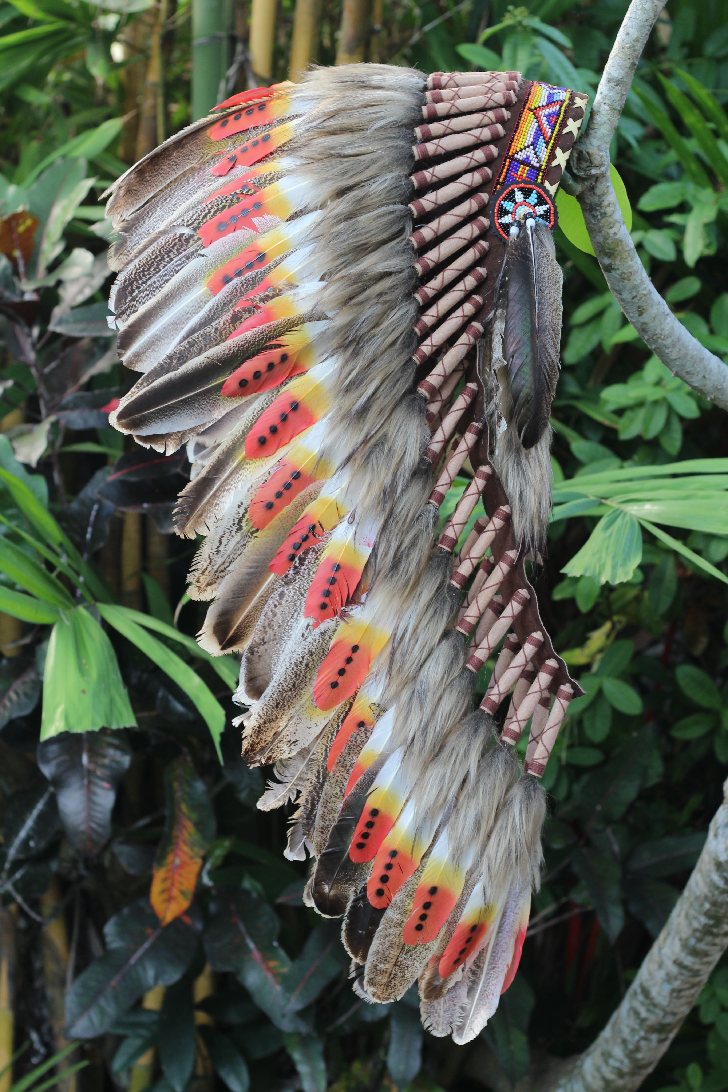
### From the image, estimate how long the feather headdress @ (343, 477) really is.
My estimate is 714 millimetres.

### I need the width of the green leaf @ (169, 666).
Probably around 39 millimetres.

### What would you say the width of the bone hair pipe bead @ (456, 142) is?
I'd say 13 millimetres.

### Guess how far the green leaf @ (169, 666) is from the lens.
The depth is 1091 millimetres.

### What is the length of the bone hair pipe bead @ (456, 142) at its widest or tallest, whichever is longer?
That's around 68 millimetres.

